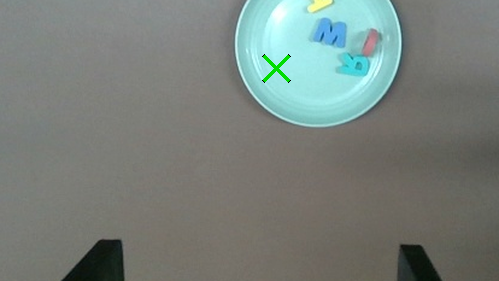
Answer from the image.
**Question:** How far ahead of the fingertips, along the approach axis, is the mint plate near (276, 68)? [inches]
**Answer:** 17.0 inches

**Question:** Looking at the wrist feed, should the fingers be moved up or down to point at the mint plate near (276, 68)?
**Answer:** Up

